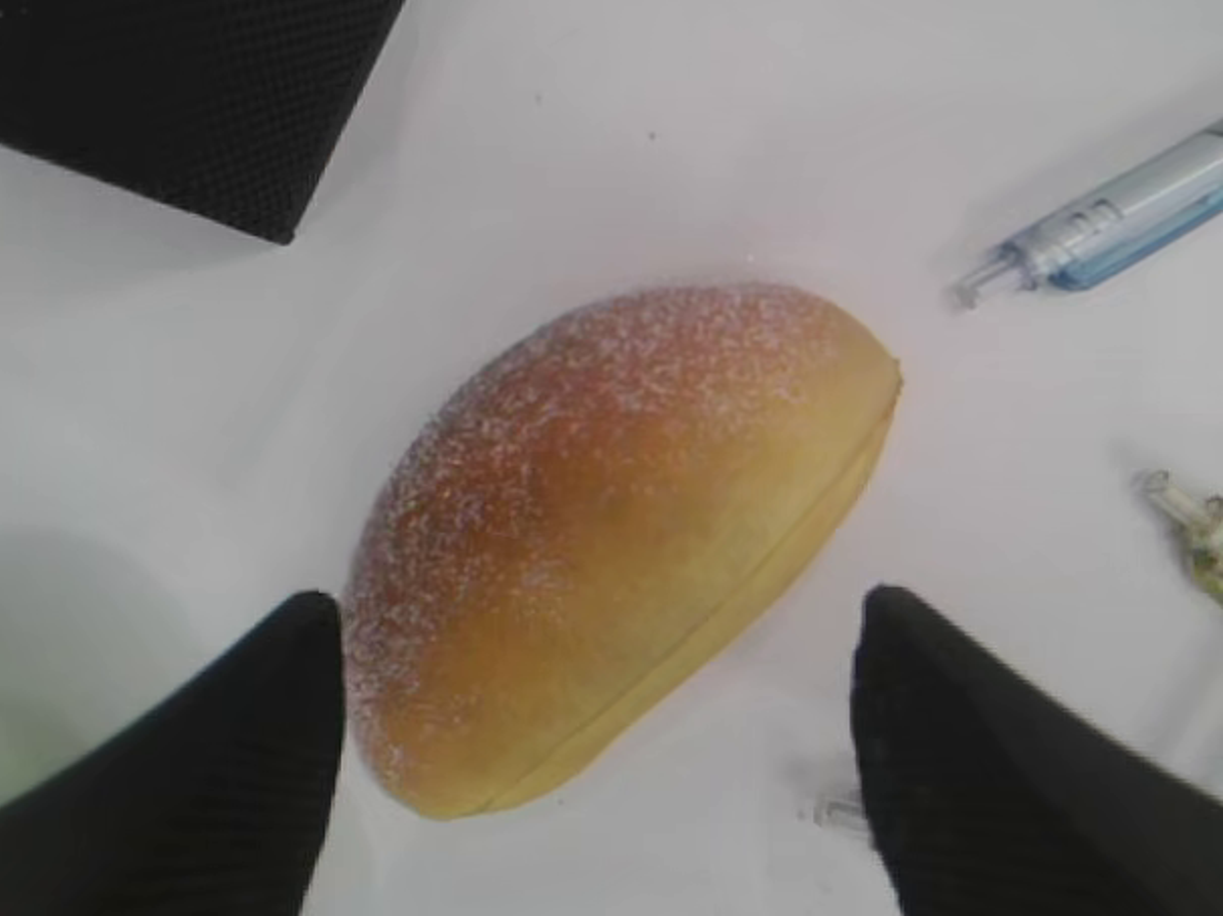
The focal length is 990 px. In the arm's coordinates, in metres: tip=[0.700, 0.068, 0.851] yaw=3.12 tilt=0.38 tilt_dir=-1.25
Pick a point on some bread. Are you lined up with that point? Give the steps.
Bread: at (620, 533)
Going straight down, the gripper lands at: (617, 614)
Gap right in the picture ≈ 0.001 m
Gap up in the picture ≈ 0.012 m
Picture right, in the arm's axes = (cos(yaw), sin(yaw)) = (cos(3.12), sin(3.12)) = (-1.000, 0.022)
Picture up, in the arm's axes = (-sin(yaw), cos(yaw)) = (-0.022, -1.000)
Move = gap right × picture right + gap up × picture up = 0.001 × (-1.000, 0.022) + 0.012 × (-0.022, -1.000) = (-0.001, -0.012) m
Goal = tip + move = (0.700, 0.068) + (-0.001, -0.012) = (0.699, 0.056) m
Length of the move = √((-0.001)² + (-0.012)²) = 0.012 m
Lined up (within 0.02 m)? 0.012 < 0.02, so yes
